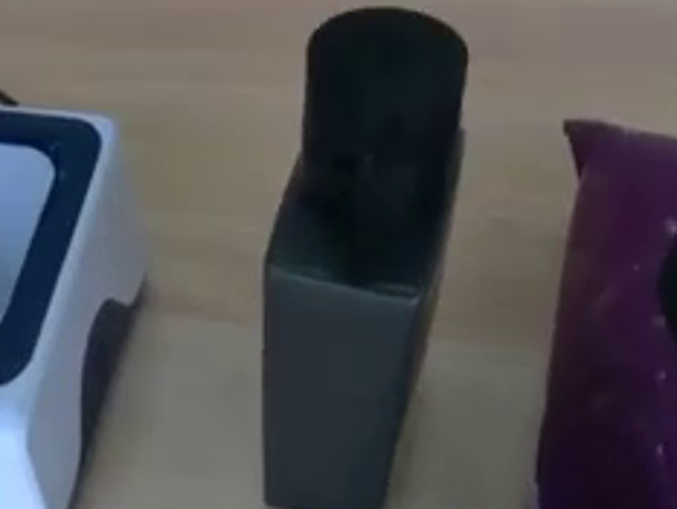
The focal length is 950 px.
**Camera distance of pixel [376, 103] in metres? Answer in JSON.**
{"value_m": 0.182}

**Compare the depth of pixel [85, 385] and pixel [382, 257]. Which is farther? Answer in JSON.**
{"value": "pixel [85, 385]"}

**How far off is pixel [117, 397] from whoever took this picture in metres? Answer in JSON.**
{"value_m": 0.292}

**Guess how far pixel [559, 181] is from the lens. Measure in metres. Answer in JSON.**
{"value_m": 0.373}

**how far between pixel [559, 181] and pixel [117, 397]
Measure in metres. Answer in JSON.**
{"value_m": 0.187}

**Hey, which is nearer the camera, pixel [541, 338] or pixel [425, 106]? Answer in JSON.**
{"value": "pixel [425, 106]"}

